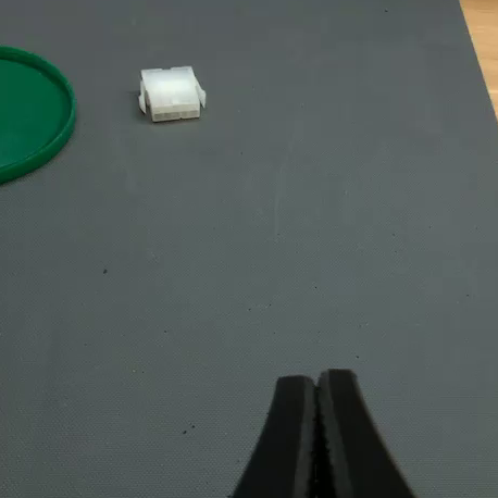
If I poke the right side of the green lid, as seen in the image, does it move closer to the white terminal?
no

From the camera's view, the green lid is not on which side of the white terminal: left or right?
right

